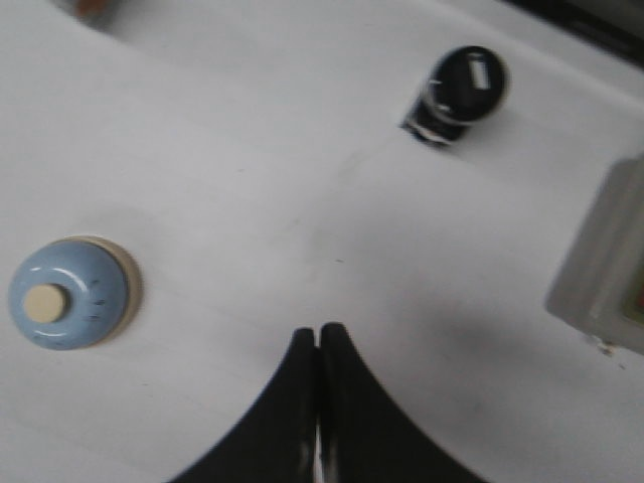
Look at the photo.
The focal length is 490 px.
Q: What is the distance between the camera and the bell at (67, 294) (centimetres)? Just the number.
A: 24.9
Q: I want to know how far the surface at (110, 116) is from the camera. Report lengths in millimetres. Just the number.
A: 283
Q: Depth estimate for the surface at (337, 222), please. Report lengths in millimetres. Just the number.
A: 289
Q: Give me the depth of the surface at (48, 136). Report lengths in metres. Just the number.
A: 0.282
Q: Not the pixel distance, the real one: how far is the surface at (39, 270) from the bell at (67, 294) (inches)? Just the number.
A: 0.7
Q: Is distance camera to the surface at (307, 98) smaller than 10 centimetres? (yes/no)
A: no
